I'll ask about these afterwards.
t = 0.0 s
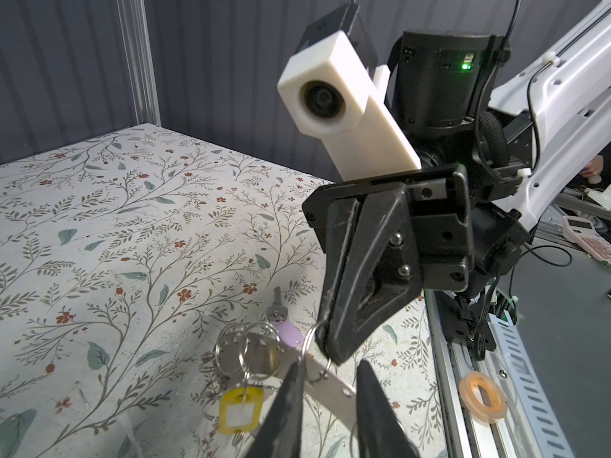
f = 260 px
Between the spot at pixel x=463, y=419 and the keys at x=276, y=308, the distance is 24 cm.
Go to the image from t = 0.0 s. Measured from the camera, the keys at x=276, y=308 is 33 cm away.
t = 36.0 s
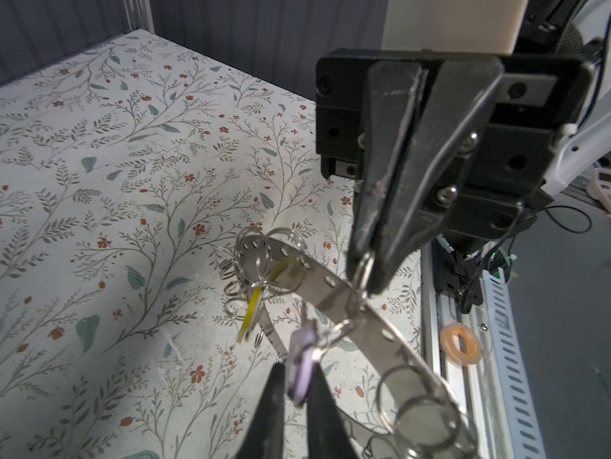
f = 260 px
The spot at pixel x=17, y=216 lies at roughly 28 cm from the camera.
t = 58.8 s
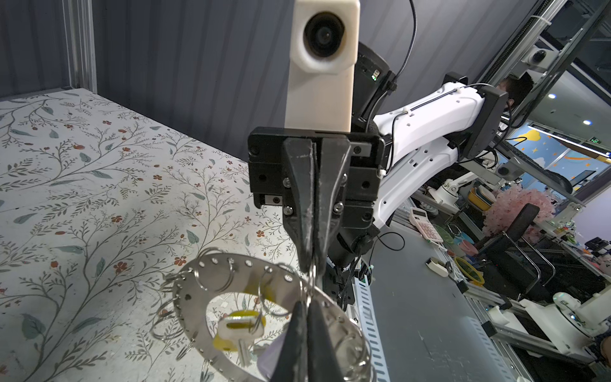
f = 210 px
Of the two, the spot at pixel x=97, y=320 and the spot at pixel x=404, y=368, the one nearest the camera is the spot at pixel x=97, y=320.
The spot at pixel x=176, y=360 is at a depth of 26 cm.
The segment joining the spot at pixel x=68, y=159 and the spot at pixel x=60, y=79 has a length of 33 cm.
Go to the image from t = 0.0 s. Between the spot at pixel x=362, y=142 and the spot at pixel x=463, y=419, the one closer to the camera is the spot at pixel x=362, y=142.
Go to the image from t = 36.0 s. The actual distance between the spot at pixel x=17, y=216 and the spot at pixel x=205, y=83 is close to 39 cm.
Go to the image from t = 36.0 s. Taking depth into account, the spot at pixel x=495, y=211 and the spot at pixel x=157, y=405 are 29 cm apart.
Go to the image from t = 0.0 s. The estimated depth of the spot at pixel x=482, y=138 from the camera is 20 cm.
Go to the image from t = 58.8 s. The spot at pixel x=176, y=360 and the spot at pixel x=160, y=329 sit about 4 cm from each other.
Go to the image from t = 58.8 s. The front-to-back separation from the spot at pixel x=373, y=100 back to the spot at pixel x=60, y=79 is 33 cm.
